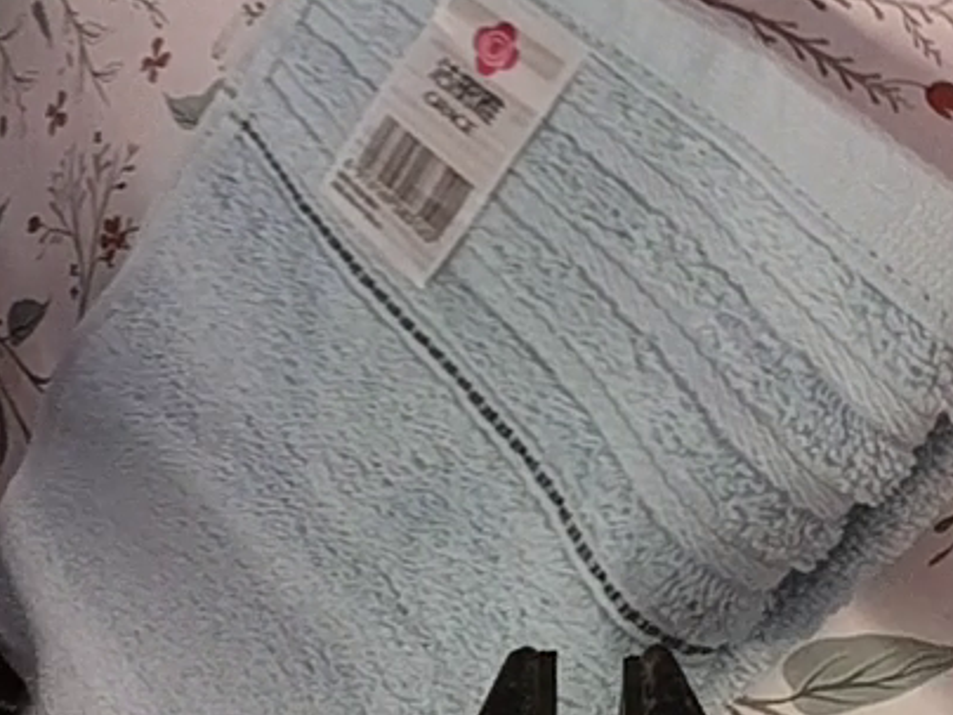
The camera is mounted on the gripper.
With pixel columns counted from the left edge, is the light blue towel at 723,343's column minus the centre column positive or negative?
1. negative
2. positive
2. positive

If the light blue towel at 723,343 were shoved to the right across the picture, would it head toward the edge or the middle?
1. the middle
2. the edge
2. the edge

